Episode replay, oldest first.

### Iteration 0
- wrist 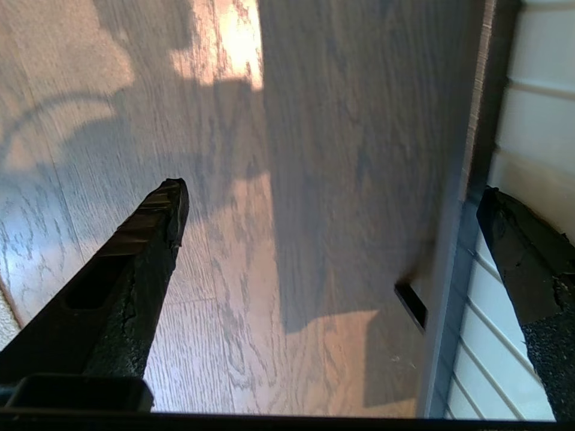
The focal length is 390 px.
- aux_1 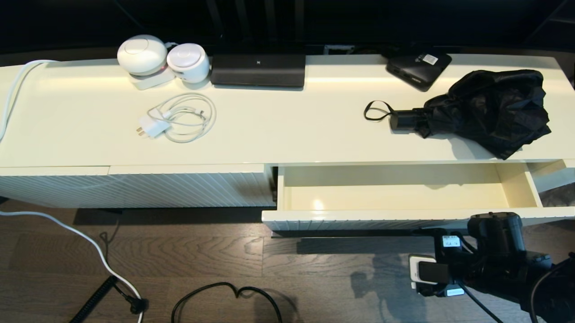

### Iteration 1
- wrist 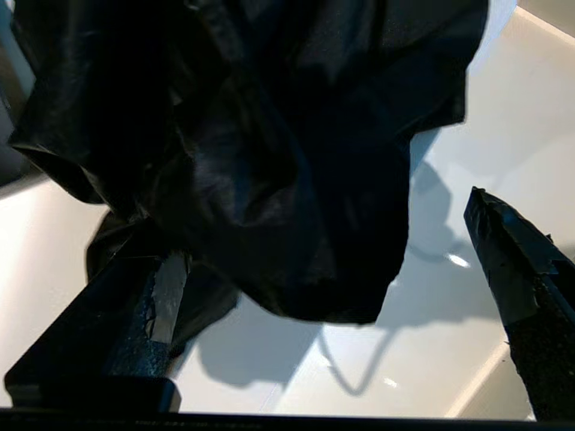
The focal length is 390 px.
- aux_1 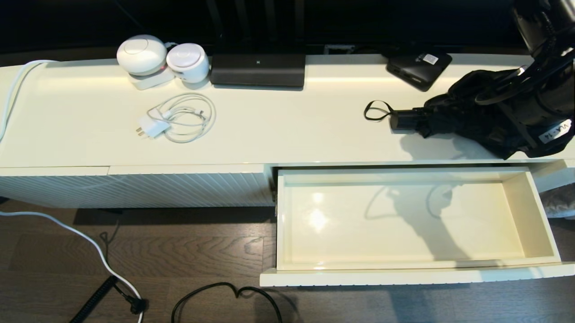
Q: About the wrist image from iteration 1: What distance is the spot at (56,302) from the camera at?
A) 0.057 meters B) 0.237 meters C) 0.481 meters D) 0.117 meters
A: B
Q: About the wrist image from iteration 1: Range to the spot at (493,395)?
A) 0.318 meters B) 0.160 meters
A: A
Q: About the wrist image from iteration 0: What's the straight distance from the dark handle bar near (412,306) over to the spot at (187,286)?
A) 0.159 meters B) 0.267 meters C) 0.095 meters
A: B
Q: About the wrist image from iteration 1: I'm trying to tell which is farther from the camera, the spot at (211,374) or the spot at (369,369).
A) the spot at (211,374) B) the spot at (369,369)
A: B
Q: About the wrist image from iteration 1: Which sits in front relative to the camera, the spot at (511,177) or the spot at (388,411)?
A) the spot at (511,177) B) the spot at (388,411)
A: A
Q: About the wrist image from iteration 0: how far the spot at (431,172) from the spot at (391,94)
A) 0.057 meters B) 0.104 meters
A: B
